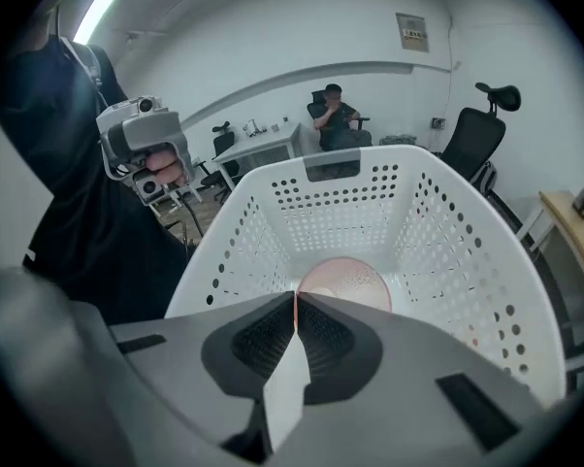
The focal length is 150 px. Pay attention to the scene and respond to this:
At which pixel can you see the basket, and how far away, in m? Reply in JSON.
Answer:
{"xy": [244, 241], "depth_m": 0.184}

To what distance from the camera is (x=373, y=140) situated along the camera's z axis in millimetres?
1911

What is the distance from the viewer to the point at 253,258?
199 mm

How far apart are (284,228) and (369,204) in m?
0.155

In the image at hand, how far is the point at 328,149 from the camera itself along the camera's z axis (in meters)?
1.647

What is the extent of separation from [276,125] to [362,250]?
82.37 inches

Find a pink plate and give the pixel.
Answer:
[350,277]

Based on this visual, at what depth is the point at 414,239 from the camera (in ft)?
0.627

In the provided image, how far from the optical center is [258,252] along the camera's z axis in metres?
0.212

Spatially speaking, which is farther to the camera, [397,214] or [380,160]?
[397,214]

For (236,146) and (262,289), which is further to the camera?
(236,146)

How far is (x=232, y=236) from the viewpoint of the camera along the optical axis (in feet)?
0.530

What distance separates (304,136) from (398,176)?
2385 millimetres

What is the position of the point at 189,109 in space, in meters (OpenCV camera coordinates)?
(-1.829, -2.148, 1.784)

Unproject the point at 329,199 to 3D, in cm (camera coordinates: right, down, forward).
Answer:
(6.0, -5.4, 22.8)

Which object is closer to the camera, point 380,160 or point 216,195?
point 380,160

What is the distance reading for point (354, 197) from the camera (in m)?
0.224

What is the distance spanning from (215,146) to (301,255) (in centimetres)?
264.9

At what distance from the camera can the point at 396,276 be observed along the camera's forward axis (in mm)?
251
